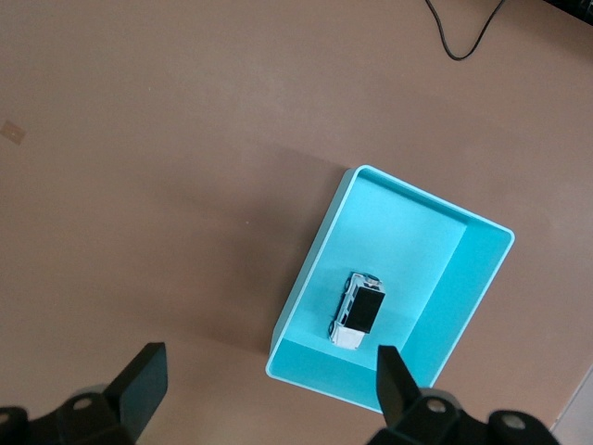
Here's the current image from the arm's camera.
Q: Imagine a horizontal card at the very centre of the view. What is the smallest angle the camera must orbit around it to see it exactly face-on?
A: 13 deg
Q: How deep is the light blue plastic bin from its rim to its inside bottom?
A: 9.8 centimetres
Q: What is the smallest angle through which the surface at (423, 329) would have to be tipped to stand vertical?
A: 4 deg
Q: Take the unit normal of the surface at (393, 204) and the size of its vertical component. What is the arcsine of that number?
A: 89 deg
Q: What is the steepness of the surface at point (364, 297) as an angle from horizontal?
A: 2 deg
